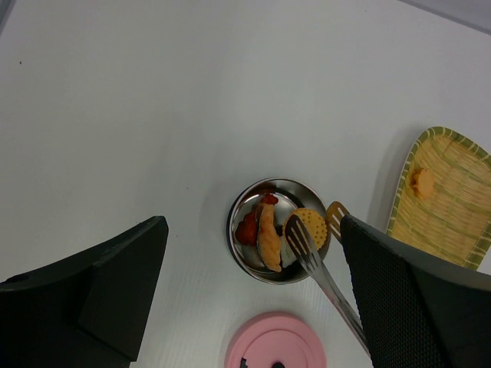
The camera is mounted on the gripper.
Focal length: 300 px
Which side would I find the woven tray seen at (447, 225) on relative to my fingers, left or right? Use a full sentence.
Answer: For alignment with the woven tray seen at (447, 225), the direction of travel is right.
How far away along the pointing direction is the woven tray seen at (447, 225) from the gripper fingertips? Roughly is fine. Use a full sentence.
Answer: The axial distance from the jaws to the woven tray seen at (447, 225) is 15 cm.
